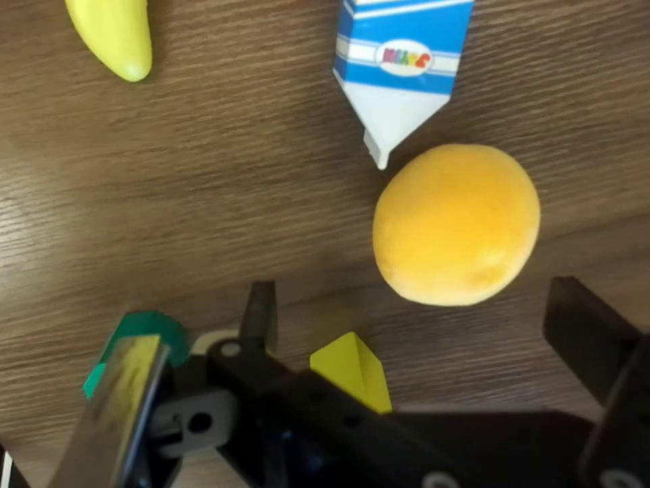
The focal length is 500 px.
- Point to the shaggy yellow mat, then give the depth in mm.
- Not in the image.
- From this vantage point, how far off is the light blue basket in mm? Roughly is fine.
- Can't see any light blue basket.
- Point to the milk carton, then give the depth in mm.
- (402, 51), 167 millimetres
